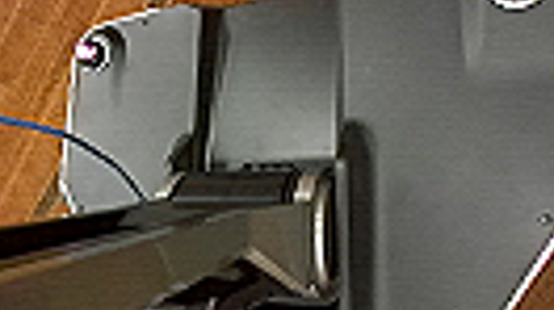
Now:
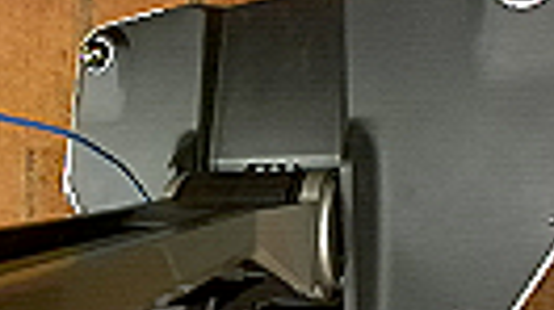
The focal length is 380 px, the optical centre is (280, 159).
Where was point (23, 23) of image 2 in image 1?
out of view
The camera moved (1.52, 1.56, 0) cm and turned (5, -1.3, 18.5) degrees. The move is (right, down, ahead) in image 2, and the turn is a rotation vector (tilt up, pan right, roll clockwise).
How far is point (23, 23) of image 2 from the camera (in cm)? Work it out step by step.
In image 1: out of view, so can't triangulate
Depth ≈ 102.9 cm
